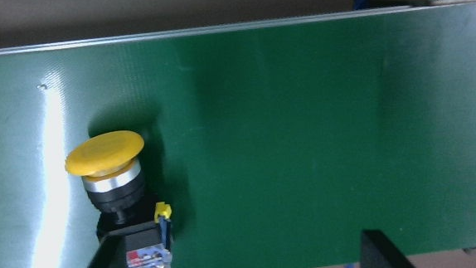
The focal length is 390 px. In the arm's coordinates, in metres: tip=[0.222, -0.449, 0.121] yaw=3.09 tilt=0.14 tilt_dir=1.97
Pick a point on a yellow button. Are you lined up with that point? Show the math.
Yellow button: pixel (106, 152)
Spot straight below the gripper: (227, 182)
Offset right in the picture ≈ -0.060 m
Offset up in the picture ≈ 0.028 m
Picture right, in the arm's axes = (cos(yaw), sin(yaw)) = (cos(3.09), sin(3.09)) = (-0.999, 0.052)
Picture up, in the arm's axes = (-sin(yaw), cos(yaw)) = (-0.052, -0.999)
Move = offset right · picture right + offset up · picture up = -0.060 · (-0.999, 0.052) + 0.028 · (-0.052, -0.999) = (0.058, -0.031) m
Goal = tip + move = (0.222, -0.449) + (0.058, -0.031) = (0.280, -0.480) m
Distance to move = √(0.058² + (-0.031)²) = 0.066 m
Lined up (within 0.02 m)? 0.066 ≥ 0.02, so no
